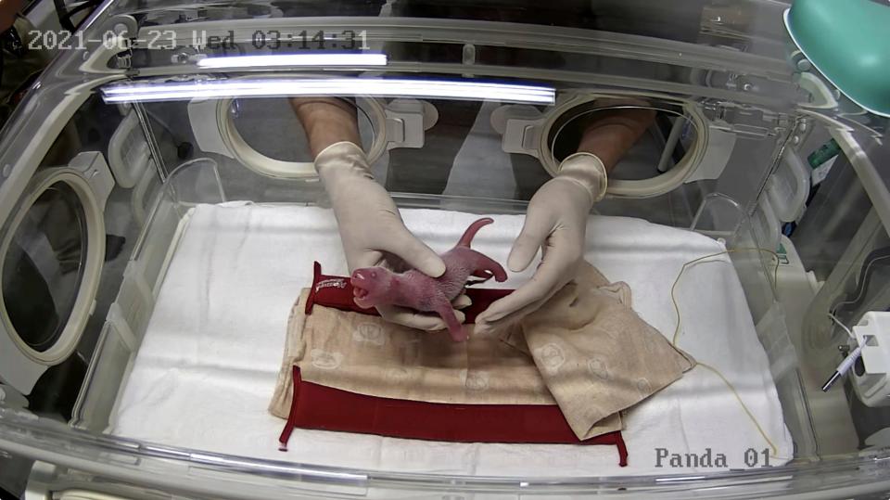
How much distance separates the camera from the beige patterned cloth? Roughly is fine. Estimated at 30 inches.
The beige patterned cloth at pixel [495, 365] from the white towel at pixel [273, 263], distance? Roughly is fine. roughly 11 inches
Which of the white towel and the red cloth blanket is the camera farther from? The white towel is further.
camera to the white latex glove at pixel [376, 227] distance pls
Roughly is fine. Roughly 29 inches.
